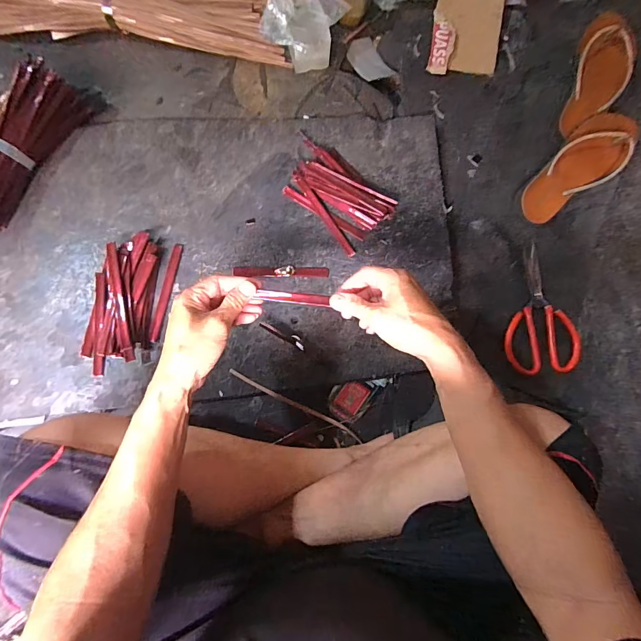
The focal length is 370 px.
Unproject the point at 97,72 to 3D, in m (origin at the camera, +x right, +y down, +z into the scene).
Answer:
(-0.362, -0.403, 0.611)

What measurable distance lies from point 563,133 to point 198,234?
0.609 m

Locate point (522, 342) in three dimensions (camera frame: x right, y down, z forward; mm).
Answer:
(327, 35, 602)

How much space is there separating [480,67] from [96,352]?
769 millimetres

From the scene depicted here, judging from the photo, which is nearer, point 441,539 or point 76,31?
point 441,539

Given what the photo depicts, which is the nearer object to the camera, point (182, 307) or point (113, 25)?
point (182, 307)

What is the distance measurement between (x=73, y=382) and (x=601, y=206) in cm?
86.6

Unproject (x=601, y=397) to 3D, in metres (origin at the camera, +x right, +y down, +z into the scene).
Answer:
(0.455, 0.124, 0.601)

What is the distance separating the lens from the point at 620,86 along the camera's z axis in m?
0.598

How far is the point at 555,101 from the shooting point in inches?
24.69

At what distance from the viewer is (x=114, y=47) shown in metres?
0.620

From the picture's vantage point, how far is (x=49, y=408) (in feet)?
1.700

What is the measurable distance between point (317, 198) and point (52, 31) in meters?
0.514

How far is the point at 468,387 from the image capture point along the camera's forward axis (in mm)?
339

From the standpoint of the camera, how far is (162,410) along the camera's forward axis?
35.0cm

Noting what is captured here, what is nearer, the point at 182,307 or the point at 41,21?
the point at 182,307

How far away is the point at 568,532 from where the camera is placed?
0.973 feet

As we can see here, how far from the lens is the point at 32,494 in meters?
0.319

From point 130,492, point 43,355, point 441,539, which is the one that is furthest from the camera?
point 43,355

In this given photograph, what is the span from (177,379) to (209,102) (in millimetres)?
467

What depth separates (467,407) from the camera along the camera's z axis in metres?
0.344

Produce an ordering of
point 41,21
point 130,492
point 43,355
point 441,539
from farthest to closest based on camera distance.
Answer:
point 41,21
point 43,355
point 441,539
point 130,492

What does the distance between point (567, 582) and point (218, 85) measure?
757mm
